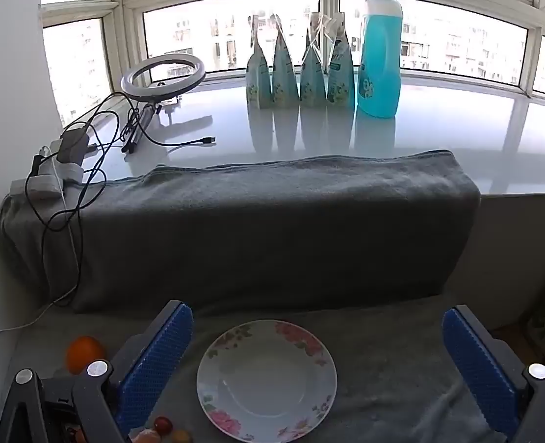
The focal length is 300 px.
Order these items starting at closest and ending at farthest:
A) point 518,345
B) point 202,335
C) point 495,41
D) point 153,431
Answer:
point 153,431 < point 202,335 < point 518,345 < point 495,41

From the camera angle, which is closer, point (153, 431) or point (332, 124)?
point (153, 431)

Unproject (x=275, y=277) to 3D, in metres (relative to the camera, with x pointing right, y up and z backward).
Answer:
(0.004, -0.081, -0.433)

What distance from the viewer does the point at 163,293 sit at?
0.47 m

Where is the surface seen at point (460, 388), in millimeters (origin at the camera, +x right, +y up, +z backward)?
(244, -230, -302)

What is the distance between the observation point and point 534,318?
510 mm

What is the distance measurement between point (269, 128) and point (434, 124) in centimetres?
35.2

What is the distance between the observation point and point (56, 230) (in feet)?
1.26

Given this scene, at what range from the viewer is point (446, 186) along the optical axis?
35.5 centimetres

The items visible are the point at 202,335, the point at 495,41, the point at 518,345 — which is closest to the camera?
the point at 202,335

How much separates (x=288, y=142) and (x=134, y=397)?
489 mm

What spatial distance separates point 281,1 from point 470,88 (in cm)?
74.5

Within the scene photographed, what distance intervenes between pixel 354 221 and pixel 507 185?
0.27 metres

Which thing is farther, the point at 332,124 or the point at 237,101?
the point at 237,101

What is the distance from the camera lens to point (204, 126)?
61.4 cm

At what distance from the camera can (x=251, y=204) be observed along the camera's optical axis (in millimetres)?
367

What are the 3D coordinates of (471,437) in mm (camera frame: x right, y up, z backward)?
(234, -274, -241)

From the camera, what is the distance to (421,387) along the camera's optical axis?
0.32 m

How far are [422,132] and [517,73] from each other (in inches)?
37.48

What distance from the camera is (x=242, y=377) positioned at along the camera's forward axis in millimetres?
368

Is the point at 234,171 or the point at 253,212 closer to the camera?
the point at 253,212

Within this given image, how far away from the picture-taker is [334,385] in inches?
12.75

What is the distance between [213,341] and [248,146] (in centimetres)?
32.3
